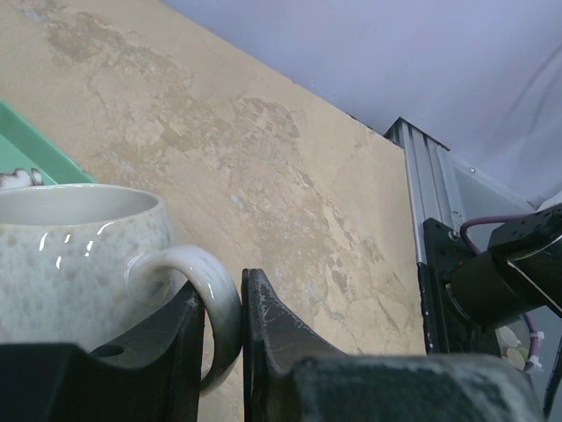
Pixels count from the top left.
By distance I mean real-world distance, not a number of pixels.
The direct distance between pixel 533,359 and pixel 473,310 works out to 10.2 centimetres.
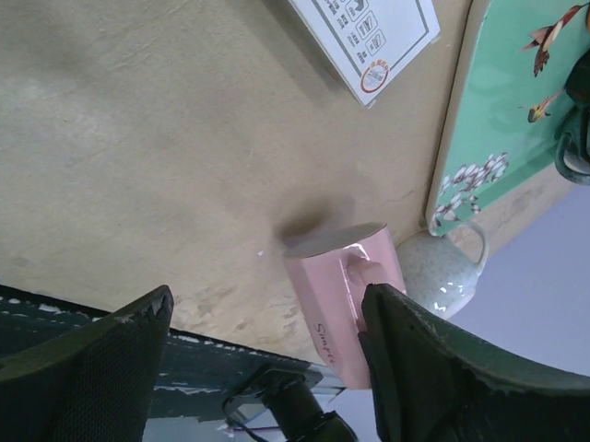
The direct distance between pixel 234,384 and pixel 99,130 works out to 37.7 centimetres.
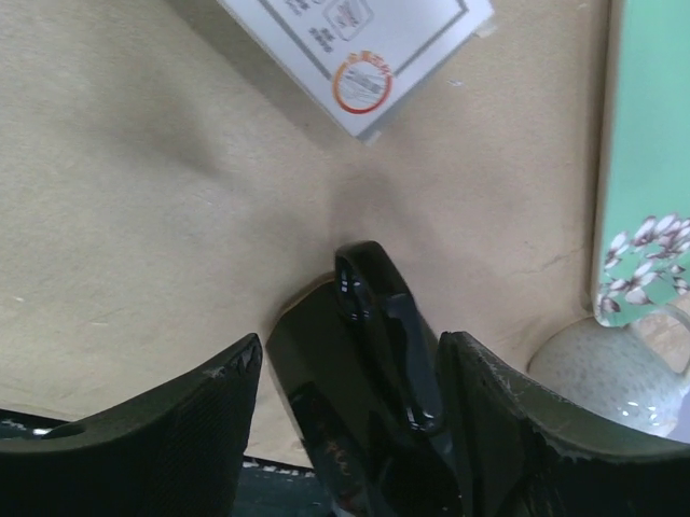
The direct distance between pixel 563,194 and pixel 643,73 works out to 6.7 centimetres.
